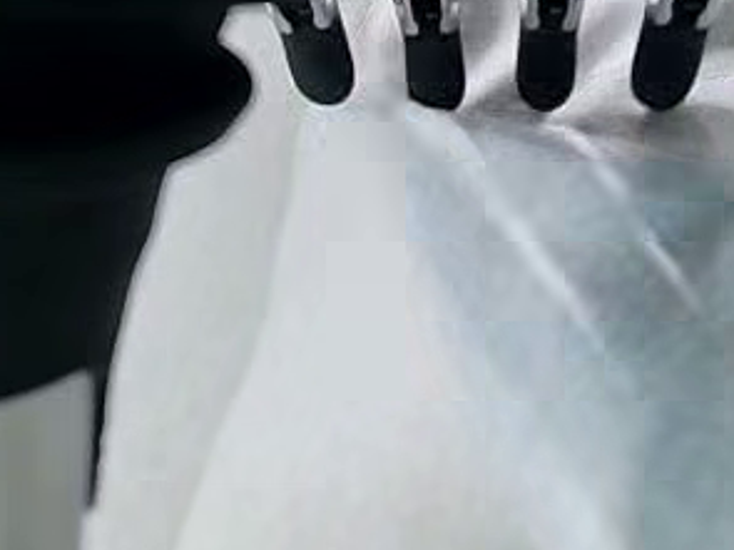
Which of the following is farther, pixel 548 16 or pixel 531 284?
pixel 531 284

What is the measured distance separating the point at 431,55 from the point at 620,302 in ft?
0.259

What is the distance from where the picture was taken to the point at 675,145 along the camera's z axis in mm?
202

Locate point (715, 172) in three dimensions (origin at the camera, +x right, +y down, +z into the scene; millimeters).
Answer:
(90, -26, 194)

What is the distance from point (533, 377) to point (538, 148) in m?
0.063

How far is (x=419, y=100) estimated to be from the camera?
178mm

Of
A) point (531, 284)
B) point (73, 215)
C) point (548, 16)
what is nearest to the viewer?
point (73, 215)

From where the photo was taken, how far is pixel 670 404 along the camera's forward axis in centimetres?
18.3

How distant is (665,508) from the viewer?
0.178 m

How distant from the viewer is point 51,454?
0.068 meters

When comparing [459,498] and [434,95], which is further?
[459,498]

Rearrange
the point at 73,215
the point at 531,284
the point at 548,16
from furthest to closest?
the point at 531,284 → the point at 548,16 → the point at 73,215

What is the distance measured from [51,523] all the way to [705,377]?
6.05 inches

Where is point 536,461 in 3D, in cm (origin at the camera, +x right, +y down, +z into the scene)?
(4.3, 4.7, 19.9)

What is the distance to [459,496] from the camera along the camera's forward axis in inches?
8.68

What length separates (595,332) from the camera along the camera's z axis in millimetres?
195

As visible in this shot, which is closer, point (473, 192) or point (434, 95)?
point (434, 95)

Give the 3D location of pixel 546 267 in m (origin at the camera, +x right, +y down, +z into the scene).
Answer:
(0.048, -0.002, 0.204)

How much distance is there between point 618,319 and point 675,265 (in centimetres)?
2.0

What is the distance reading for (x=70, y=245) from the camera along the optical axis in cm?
6.1

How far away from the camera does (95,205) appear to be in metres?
0.060
